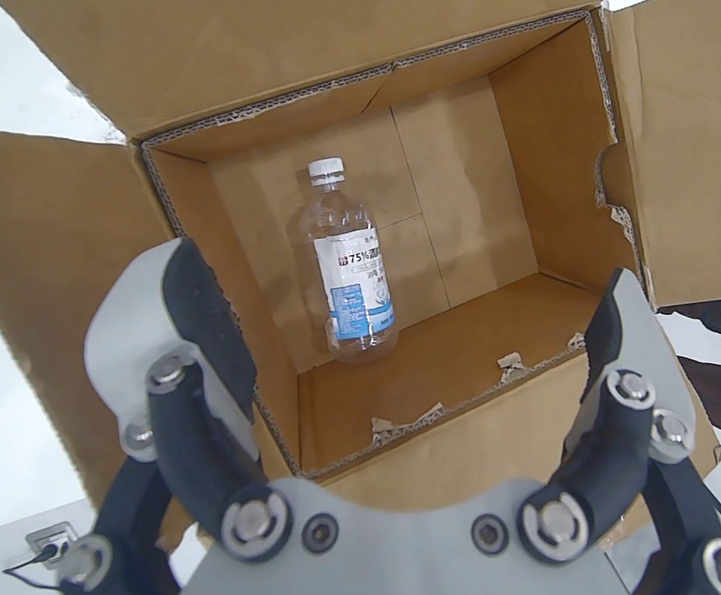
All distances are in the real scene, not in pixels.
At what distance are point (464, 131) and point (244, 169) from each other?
0.222 m

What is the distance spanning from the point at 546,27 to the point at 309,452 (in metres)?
0.340

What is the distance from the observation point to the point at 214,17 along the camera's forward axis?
16.2 cm

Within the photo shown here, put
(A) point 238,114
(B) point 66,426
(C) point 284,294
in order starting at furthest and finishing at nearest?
1. (C) point 284,294
2. (A) point 238,114
3. (B) point 66,426

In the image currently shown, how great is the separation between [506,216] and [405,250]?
12.1 cm

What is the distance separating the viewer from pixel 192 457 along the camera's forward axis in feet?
0.270

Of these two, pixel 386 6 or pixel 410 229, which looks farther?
pixel 410 229

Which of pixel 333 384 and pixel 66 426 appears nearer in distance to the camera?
pixel 66 426

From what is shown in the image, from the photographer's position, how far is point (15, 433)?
1.329 ft

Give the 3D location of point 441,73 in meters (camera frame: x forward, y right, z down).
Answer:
(0.290, 0.063, -0.175)

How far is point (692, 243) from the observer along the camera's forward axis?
26.6 centimetres

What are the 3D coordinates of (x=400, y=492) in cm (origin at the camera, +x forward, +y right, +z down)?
(27.3, 2.6, 12.8)

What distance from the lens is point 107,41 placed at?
157 millimetres

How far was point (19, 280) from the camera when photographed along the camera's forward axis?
0.428ft

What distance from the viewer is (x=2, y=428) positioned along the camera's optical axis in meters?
0.401

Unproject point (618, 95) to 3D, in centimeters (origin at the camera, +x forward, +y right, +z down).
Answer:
(24.3, 18.0, -14.1)

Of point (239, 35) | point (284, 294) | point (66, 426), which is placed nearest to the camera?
point (66, 426)

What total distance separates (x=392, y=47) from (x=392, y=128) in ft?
0.558

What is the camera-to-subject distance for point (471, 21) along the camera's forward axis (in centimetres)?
21.0

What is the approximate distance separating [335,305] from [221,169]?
0.160 meters

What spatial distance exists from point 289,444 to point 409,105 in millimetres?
318

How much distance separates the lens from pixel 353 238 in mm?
340

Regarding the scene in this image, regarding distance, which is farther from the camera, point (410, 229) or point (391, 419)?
point (410, 229)
